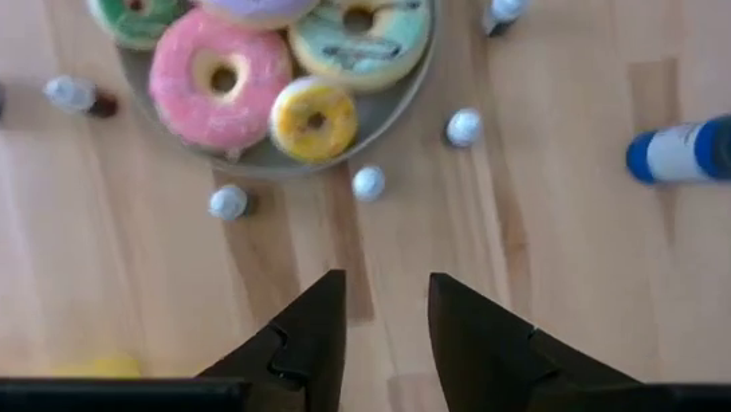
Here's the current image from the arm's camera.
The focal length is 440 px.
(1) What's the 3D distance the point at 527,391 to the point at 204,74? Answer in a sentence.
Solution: They're about 246mm apart.
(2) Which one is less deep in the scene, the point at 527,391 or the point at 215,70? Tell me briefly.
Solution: Going with the point at 527,391.
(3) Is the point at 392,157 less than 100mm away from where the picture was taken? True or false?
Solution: false
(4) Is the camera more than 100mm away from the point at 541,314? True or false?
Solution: true
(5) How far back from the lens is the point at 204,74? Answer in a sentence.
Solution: I'd say 252mm.
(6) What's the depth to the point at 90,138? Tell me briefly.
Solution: Somewhere near 278mm.
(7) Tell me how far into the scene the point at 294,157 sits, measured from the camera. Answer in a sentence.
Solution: The camera is 258mm from the point at 294,157.
